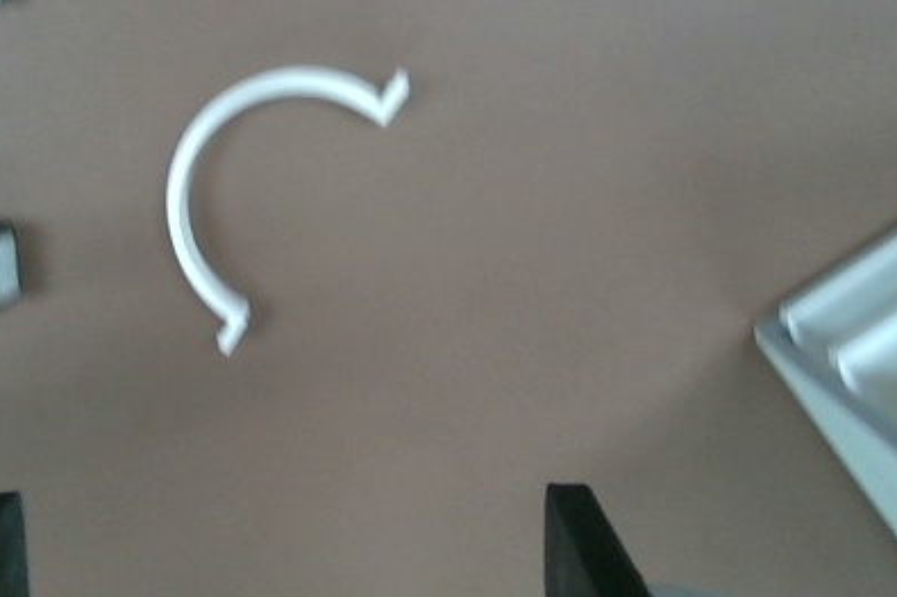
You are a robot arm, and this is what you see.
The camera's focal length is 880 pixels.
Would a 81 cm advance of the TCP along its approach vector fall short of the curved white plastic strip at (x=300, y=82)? No
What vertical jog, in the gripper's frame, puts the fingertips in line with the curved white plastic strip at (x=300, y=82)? 8.4 cm up
